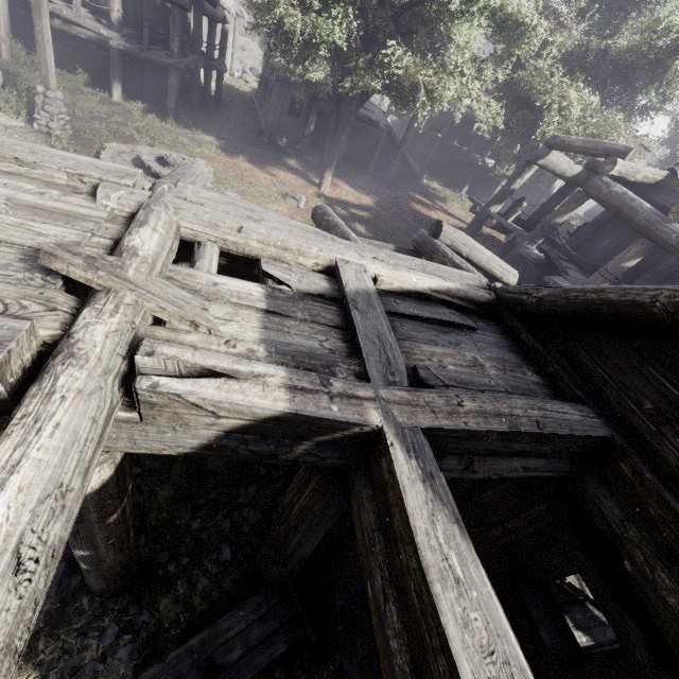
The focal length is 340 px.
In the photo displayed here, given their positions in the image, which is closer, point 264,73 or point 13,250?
point 13,250

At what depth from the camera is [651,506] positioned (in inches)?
113

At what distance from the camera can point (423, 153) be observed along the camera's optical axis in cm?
3103

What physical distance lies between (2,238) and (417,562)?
11.2 ft

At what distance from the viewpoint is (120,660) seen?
4.07 meters

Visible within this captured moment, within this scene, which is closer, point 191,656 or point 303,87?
point 191,656

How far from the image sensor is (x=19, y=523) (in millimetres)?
1274

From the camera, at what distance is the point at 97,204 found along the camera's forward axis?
10.3 feet

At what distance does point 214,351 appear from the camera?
2258mm

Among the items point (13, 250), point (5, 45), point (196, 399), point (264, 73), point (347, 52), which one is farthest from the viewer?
point (264, 73)

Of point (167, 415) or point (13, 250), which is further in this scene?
point (13, 250)

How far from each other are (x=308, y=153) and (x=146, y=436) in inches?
845

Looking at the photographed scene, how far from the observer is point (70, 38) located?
16.2m

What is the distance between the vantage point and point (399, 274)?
165 inches

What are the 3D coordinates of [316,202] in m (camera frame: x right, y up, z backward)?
(-1.01, 6.08, -15.02)

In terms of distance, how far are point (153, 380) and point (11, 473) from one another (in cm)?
70

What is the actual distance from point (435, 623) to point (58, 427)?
1.96m

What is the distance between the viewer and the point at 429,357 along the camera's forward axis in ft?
11.3

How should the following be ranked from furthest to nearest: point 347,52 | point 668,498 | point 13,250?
point 347,52, point 668,498, point 13,250

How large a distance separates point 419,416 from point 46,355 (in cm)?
246

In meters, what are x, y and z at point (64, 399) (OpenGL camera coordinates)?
(-1.33, -0.29, -1.64)

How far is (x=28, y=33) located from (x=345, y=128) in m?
15.8

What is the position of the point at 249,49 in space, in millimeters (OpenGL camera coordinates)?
(-8896, 28792, -33688)
